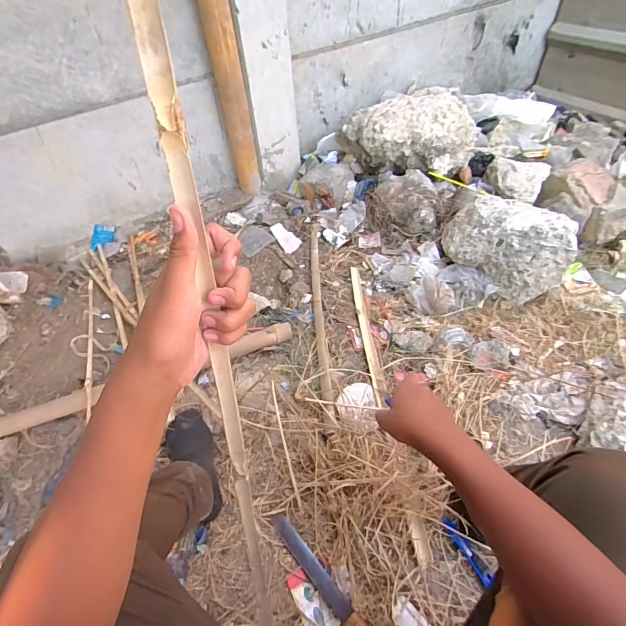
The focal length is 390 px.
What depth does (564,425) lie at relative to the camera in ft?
2.976

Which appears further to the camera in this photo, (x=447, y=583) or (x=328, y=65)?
(x=328, y=65)

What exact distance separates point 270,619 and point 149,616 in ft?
1.314

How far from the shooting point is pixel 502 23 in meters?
1.638

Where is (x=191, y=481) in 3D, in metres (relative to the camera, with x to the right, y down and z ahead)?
(-0.224, 0.312, 0.702)

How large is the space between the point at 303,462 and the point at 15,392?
0.787m

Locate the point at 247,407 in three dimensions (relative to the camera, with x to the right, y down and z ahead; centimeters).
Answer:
(-16.5, 23.8, 96.7)

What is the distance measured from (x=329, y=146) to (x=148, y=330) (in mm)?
1426

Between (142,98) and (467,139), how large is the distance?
3.495 ft

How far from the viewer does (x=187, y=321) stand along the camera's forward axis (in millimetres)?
286

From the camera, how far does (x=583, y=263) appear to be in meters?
1.222

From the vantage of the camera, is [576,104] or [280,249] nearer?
[280,249]

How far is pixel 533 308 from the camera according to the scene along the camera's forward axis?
112.4cm

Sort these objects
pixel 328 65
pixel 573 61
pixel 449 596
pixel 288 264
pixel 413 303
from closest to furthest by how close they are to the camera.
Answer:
1. pixel 449 596
2. pixel 413 303
3. pixel 288 264
4. pixel 328 65
5. pixel 573 61

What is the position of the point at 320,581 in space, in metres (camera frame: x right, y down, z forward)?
(0.014, 0.495, 0.701)

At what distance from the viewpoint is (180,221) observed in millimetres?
279

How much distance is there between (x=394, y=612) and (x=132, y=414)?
651 millimetres

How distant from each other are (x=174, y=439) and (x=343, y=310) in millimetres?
579

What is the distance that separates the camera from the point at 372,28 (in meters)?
1.427

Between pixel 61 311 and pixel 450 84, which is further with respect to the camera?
pixel 450 84

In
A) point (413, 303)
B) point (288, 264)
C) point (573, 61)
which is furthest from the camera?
point (573, 61)

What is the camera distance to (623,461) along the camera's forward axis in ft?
1.234

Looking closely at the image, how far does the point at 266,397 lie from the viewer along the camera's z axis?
3.235 feet
